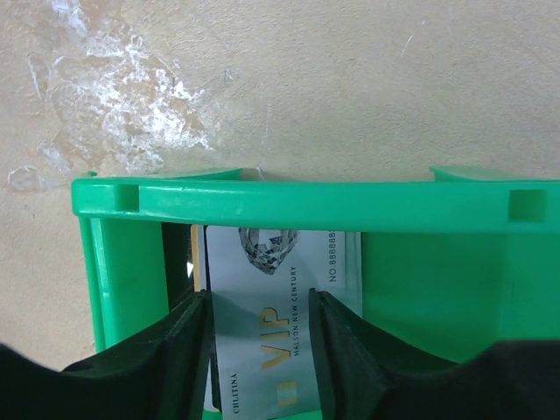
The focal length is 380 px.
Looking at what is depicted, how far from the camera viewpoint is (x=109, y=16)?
0.556 ft

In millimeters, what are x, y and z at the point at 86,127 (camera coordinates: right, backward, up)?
(-94, -181, 40)

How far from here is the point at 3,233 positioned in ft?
0.660

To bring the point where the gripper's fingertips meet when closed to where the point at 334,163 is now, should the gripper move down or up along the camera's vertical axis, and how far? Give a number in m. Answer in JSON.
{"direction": "up", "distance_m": 0.057}

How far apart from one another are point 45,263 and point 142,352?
0.508ft

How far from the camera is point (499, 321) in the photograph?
155 millimetres

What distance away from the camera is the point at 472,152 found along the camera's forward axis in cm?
14.9

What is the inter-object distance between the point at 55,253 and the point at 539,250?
22.4 cm

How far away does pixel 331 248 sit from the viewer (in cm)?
14.6

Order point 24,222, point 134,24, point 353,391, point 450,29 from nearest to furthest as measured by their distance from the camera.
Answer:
point 353,391 < point 450,29 < point 134,24 < point 24,222

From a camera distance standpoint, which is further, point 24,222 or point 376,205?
point 24,222

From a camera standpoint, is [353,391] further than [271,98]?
No

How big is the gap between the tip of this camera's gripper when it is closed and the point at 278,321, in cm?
0.9

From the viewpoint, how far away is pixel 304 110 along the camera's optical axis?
0.522 ft

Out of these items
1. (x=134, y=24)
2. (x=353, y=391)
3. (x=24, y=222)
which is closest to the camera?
(x=353, y=391)

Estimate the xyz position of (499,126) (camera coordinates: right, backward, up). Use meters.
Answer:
(0.083, -0.145, 0.031)

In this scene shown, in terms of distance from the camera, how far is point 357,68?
0.499ft

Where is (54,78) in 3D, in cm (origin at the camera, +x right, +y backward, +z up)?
(-11.0, -18.0, 6.4)

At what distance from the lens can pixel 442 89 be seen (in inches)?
5.80

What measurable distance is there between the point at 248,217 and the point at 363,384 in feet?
0.141

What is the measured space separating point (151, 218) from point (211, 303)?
0.163ft

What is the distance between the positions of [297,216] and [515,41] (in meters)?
0.116

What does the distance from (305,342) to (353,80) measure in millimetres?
105

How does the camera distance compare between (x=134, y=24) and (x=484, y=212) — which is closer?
(x=484, y=212)

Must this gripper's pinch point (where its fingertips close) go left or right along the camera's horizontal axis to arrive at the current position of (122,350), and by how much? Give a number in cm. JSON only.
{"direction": "left", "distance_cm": 2.7}

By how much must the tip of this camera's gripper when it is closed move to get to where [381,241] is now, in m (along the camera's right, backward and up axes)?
(0.050, -0.014, 0.024)

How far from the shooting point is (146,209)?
9.4 cm
